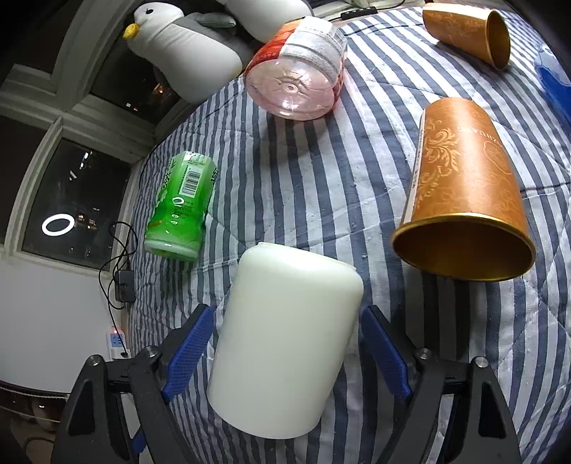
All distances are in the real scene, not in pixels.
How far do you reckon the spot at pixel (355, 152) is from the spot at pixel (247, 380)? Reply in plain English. ~0.169 m
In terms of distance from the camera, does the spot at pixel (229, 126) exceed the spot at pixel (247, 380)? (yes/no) yes
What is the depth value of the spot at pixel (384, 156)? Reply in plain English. Around 0.143 m.
